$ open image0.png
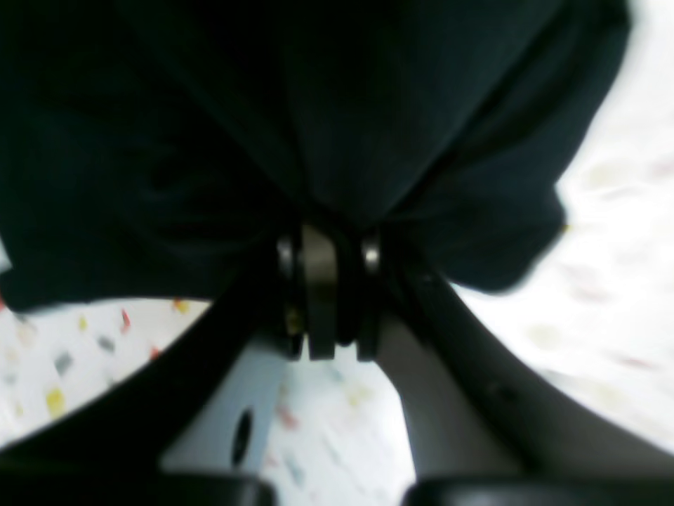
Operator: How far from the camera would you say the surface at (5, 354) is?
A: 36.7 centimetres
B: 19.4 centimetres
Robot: B: 19.4 centimetres
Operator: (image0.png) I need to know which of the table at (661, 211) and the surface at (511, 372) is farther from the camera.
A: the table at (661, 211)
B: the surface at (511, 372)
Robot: A: the table at (661, 211)
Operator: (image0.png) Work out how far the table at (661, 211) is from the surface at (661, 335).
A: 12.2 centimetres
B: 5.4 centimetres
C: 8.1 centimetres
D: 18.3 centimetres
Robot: B: 5.4 centimetres
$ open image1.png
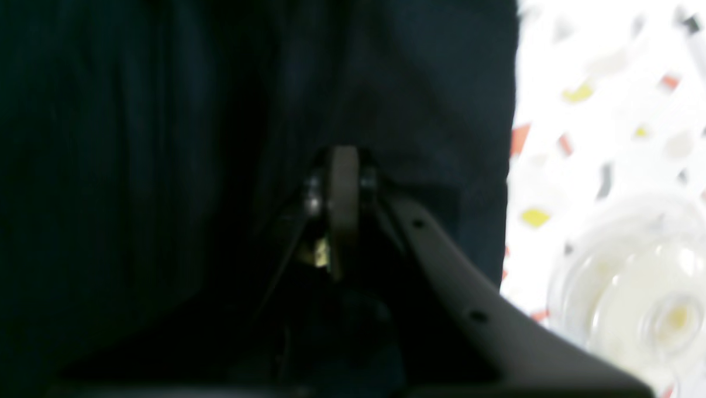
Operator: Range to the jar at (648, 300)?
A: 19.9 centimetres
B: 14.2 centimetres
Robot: B: 14.2 centimetres
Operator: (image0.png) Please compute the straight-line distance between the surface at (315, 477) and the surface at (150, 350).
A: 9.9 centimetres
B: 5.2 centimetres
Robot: A: 9.9 centimetres
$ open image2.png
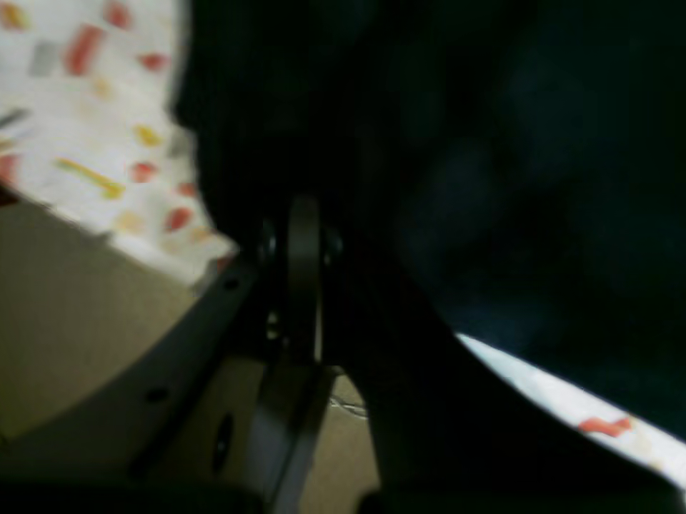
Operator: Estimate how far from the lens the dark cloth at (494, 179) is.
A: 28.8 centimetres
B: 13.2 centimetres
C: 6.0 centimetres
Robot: B: 13.2 centimetres
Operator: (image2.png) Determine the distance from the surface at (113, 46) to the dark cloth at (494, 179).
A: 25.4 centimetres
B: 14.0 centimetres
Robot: B: 14.0 centimetres
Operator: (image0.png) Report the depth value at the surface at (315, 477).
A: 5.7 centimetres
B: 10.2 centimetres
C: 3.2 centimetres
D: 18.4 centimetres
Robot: D: 18.4 centimetres
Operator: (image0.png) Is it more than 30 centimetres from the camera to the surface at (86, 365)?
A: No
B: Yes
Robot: A: No
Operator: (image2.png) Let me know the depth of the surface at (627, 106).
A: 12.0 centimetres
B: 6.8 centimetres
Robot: A: 12.0 centimetres
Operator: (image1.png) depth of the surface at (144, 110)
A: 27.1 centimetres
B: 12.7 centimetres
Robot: B: 12.7 centimetres
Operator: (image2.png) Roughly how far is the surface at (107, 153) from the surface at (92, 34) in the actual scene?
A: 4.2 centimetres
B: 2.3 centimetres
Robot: A: 4.2 centimetres
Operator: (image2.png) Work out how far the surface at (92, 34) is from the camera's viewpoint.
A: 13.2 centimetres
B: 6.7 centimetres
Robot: A: 13.2 centimetres
